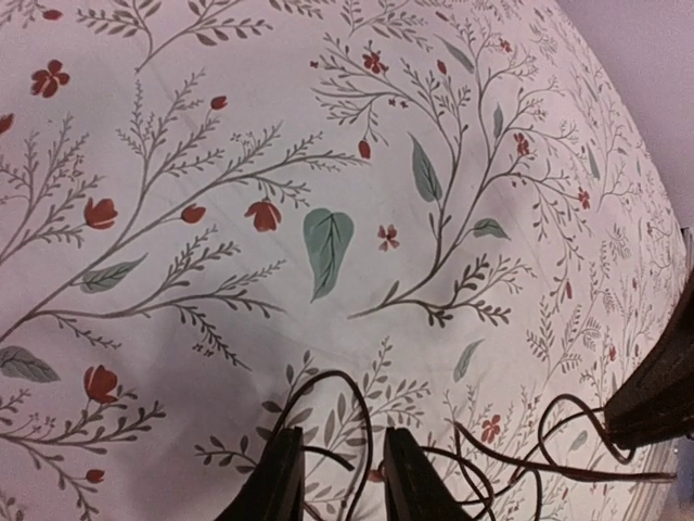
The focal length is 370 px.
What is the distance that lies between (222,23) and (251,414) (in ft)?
0.50

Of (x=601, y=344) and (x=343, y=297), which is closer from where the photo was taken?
(x=343, y=297)

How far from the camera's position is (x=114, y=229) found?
0.333 feet

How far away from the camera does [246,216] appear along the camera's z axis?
4.80 inches

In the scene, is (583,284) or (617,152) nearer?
(583,284)

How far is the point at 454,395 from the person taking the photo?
14.5 centimetres

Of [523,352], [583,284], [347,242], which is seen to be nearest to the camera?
[347,242]

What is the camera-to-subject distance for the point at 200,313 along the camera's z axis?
109mm

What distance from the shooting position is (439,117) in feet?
0.57

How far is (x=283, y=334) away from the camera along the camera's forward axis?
0.393ft

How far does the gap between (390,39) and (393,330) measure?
0.479 ft

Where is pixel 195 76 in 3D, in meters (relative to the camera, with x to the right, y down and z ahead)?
(-0.056, -0.068, 0.122)

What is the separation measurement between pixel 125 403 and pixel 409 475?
0.08 meters

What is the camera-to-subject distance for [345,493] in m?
0.12

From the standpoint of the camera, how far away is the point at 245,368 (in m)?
0.11

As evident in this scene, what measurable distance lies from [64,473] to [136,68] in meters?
0.14

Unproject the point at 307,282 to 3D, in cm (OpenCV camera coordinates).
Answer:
(-1.2, 0.9, 12.7)
